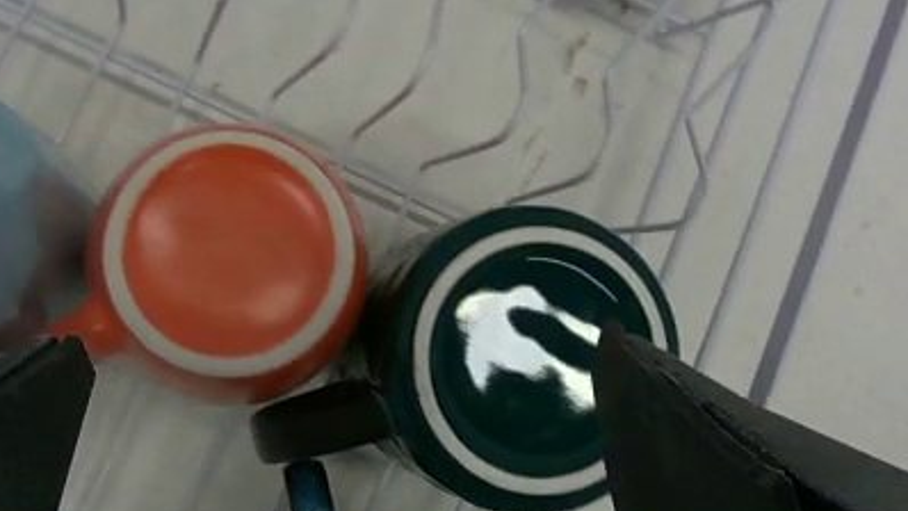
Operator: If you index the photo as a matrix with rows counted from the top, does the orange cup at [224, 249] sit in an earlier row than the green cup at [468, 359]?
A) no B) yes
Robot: B
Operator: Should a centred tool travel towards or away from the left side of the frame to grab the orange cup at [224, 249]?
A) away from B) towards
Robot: B
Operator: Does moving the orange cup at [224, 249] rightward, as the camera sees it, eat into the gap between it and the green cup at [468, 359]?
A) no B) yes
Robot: B
